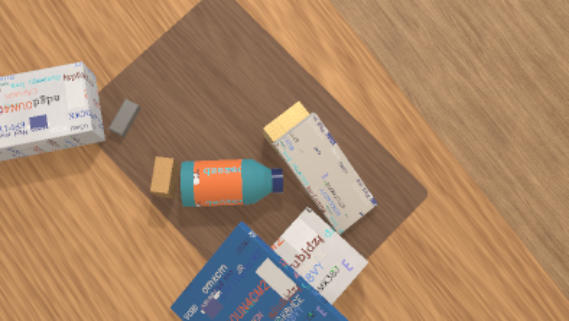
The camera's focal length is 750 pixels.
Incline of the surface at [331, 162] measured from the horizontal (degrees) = 25
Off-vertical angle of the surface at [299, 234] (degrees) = 90
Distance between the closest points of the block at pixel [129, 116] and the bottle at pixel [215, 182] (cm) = 9
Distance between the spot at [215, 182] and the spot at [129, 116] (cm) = 15
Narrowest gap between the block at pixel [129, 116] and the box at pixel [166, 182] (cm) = 6
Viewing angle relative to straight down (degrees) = 9
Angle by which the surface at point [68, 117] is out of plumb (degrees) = 90
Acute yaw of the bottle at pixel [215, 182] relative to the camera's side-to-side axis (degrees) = 2
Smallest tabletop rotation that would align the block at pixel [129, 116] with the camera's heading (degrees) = 25
